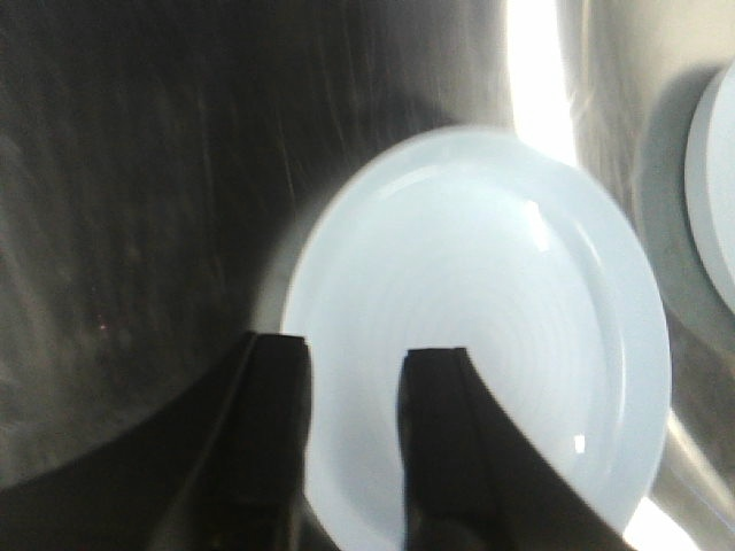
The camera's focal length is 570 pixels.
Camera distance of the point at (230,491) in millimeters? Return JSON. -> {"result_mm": 72}
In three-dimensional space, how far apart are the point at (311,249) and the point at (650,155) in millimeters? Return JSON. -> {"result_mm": 201}
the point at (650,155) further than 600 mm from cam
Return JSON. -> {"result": false}
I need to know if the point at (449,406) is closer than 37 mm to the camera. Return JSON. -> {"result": false}
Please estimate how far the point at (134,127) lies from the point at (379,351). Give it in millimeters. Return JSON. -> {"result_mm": 120}
